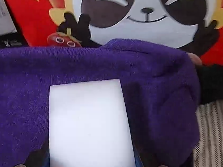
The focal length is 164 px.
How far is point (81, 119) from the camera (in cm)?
10.2
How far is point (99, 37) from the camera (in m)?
0.127
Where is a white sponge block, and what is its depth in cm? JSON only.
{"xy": [90, 141], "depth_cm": 9.5}
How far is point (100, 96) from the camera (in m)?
0.108
